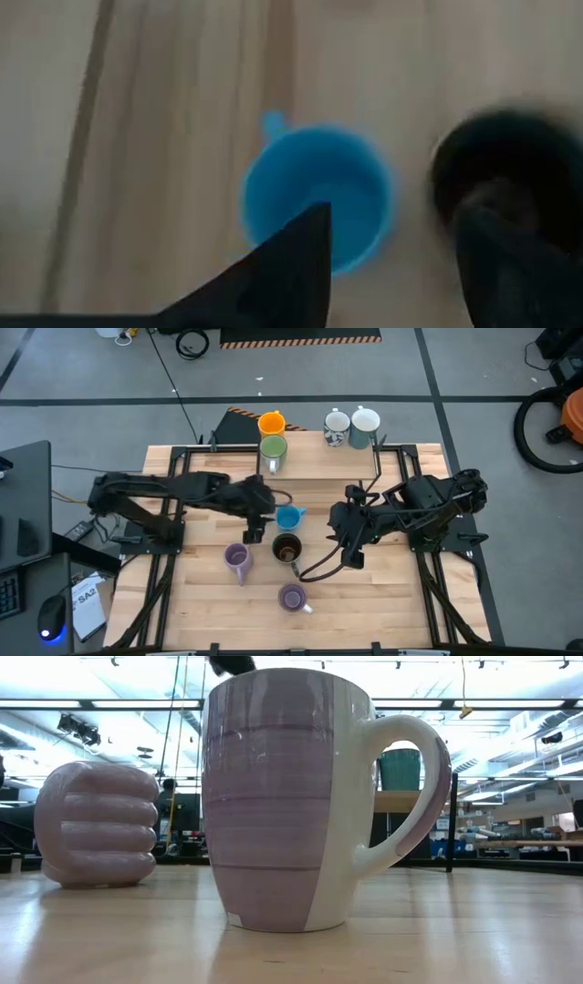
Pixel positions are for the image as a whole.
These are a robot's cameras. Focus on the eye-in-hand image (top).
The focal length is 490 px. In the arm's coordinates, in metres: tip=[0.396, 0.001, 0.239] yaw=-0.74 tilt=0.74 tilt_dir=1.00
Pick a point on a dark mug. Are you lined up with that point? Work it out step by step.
Dark mug: at (525, 176)
Where the gripper would land if it went straight down: (429, 301)
Offset right in the image ≈ 0.069 m
Offset up in the image ≈ 0.076 m
Image right, in the arm's axes = (cos(yaw), sin(yaw)) = (cos(-0.74), sin(-0.74)) = (0.738, -0.674)
Image up, in the arm's axes = (-sin(yaw), cos(yaw)) = (0.674, 0.738)
Move = offset right × image right + offset up × image up = 0.069 × (0.738, -0.674) + 0.076 × (0.674, 0.738) = (0.102, 0.010) m
New position = tip + move = (0.396, 0.001) + (0.102, 0.010) = (0.498, 0.011) m
Length of the move = √(0.102² + 0.010²) = 0.102 m
Lined up (within 0.02 m)? 0.102 ≥ 0.02, so no
